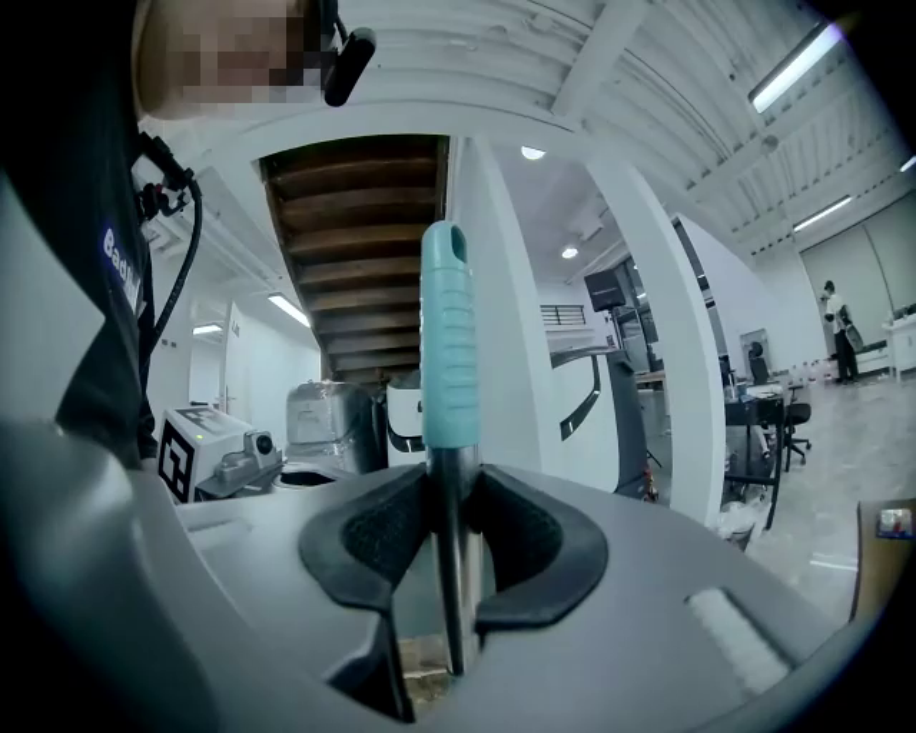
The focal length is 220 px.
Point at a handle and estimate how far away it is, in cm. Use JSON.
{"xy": [447, 297], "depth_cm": 9.5}
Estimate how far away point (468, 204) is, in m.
1.211
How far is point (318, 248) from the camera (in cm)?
138.0
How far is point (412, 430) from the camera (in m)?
1.269
